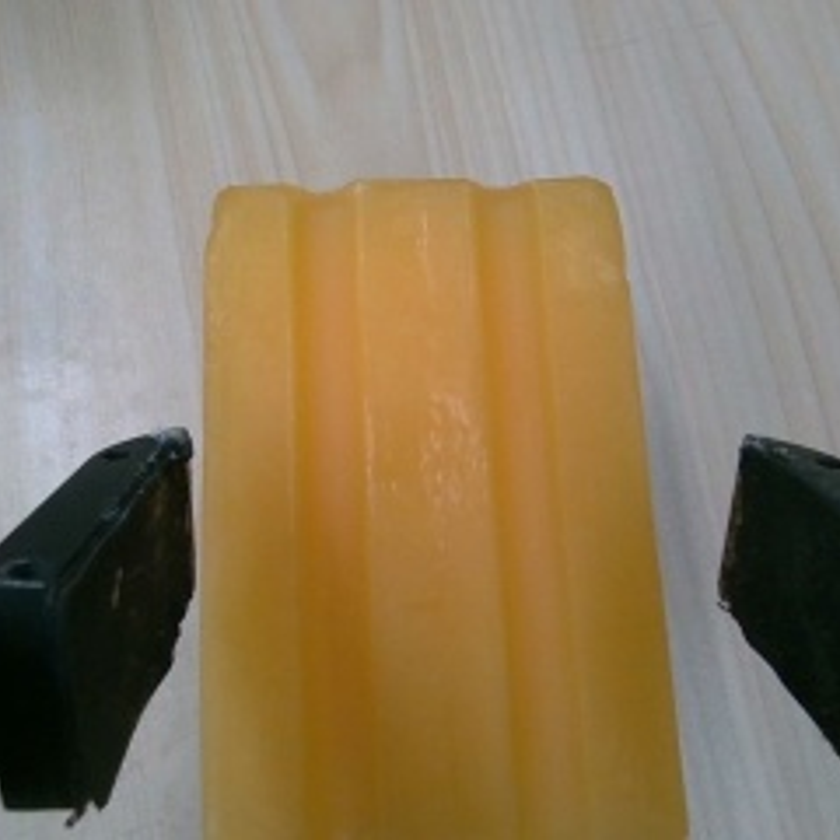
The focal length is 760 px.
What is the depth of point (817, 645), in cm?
8.1
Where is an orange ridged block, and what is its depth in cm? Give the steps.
Pixel: (439, 680)
Edges: (206, 516), (650, 508)
Apparent size = sqrt((650 - 206)**2 + (516 - 508)**2) = 444 px
True size ~ 7.0 cm
Distance from the camera = focal length * true size / apparent size = 760 * 7.0 / 444 = 12.0 cm
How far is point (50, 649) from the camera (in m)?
0.065
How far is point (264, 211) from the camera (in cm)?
13.2
